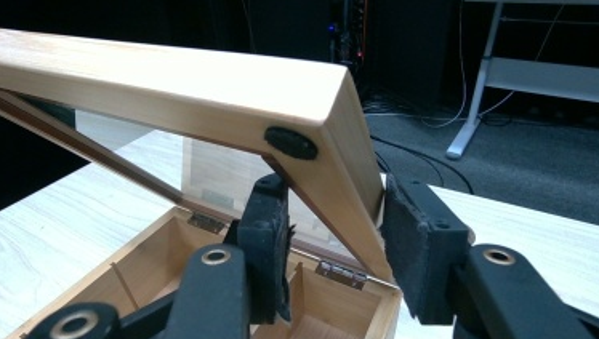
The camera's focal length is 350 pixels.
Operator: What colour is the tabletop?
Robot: The tabletop is white.
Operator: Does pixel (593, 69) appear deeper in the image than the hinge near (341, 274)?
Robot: Yes
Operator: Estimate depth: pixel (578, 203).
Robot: Approximately 138 centimeters
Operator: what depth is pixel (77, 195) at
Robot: Approximately 49 centimeters
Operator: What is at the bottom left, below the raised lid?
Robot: It is a wooden box with divided compartments.
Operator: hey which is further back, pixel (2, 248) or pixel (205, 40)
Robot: Pixel (205, 40)
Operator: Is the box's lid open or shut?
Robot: Open
